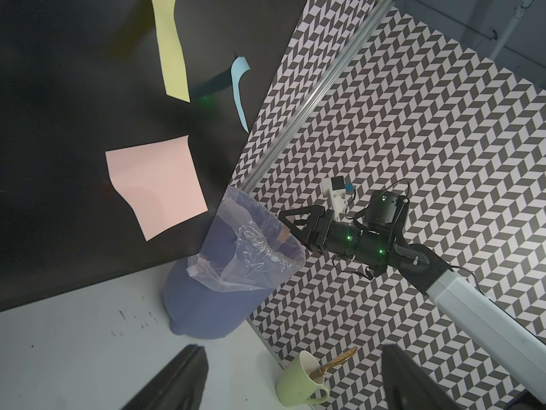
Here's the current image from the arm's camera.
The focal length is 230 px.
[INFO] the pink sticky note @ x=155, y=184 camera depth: 0.214 meters
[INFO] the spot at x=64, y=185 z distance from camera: 0.160 meters
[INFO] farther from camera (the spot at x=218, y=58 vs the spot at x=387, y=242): the spot at x=387, y=242
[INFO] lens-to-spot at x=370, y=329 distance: 0.624 meters
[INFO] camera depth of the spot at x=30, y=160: 0.139 meters
